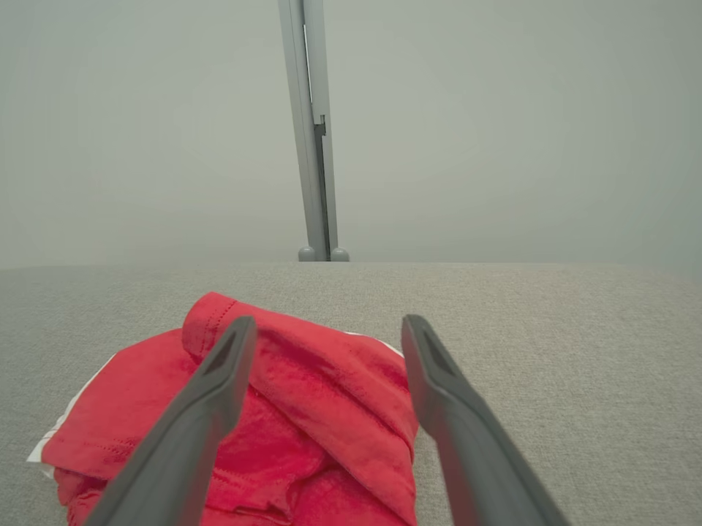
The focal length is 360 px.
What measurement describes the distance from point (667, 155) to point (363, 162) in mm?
515

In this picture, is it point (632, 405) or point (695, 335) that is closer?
point (632, 405)

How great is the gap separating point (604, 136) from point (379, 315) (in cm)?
56.3

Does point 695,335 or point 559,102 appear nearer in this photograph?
point 695,335

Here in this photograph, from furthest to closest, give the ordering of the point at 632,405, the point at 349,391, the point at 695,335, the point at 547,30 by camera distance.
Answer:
the point at 547,30 → the point at 695,335 → the point at 632,405 → the point at 349,391

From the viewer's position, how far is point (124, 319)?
35.1 cm

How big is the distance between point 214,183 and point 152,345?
0.62 m

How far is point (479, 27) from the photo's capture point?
0.60 m

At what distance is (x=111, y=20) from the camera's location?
0.64 metres

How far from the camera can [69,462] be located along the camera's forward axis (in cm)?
14.8

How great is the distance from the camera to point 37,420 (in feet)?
0.78

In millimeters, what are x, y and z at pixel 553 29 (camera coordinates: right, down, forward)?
(305, -354, 588)

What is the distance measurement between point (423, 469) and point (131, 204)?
0.84 metres

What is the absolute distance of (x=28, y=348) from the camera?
0.31 m

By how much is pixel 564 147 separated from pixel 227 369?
73.6 cm

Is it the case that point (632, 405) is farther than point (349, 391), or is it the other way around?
point (632, 405)

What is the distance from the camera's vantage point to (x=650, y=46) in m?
0.58

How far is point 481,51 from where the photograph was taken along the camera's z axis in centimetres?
61.2

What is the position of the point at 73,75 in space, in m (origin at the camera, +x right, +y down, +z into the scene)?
(-0.544, -0.370, 0.681)

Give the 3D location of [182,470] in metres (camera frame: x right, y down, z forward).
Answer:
(-0.029, 0.036, 0.058)

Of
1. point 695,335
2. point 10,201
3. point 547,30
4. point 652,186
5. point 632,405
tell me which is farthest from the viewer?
point 10,201

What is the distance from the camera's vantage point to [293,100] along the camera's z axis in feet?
2.23

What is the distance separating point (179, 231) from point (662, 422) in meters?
0.86
